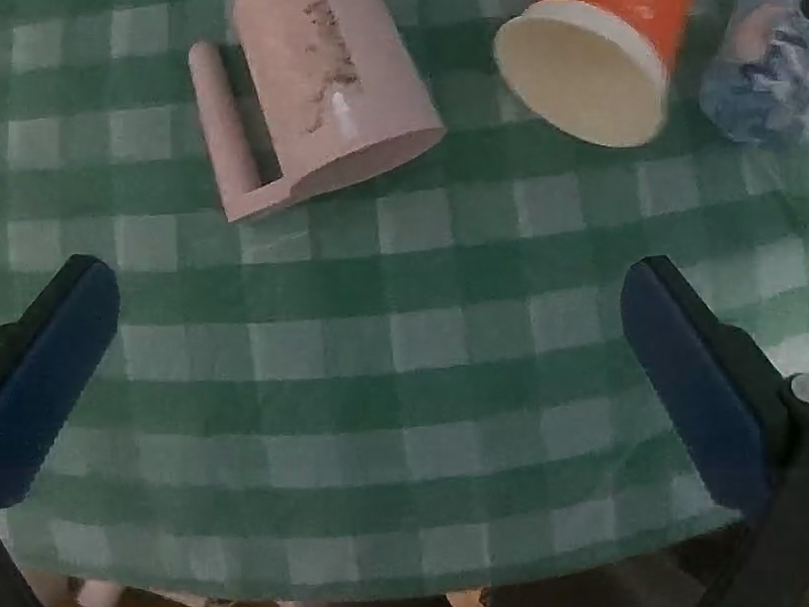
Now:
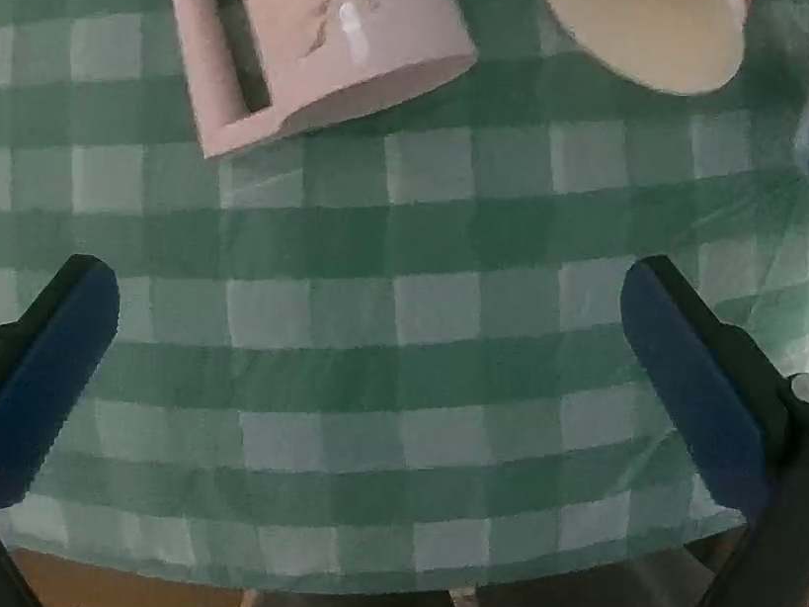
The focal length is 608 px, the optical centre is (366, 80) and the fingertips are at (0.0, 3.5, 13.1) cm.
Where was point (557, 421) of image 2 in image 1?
[540, 433]
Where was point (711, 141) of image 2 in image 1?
[658, 184]
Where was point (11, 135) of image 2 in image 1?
[59, 209]
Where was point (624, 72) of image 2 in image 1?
[572, 133]
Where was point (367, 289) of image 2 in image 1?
[369, 325]
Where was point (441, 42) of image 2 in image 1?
[415, 118]
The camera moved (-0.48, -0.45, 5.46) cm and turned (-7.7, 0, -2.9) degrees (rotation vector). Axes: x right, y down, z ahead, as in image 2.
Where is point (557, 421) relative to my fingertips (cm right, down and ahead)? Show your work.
Same point in image 1: (540, 433)
Lens distortion: too large to triangulate
Depth by eye ≈ 22.6 cm
Right of the camera ≈ 8.4 cm
Down from the camera ≈ 14.9 cm
From the fingertips = (right, down, depth) - fingertips = (8.4, 14.9, 22.6) - (0.0, 3.5, 13.1) = (8.4, 11.4, 9.5) cm
Between the fingers? no
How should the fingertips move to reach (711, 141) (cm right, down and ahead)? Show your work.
Same point in image 1: (658, 184)
Lens distortion: too large to triangulate
Depth by eye ≈ 24.5 cm
Right of the camera ≈ 15.8 cm
Down from the camera ≈ 2.8 cm
From the fingertips = (right, down, depth) - fingertips = (15.8, 2.8, 24.5) - (0.0, 3.5, 13.1) = (15.8, -0.7, 11.4) cm
Between the fingers? no
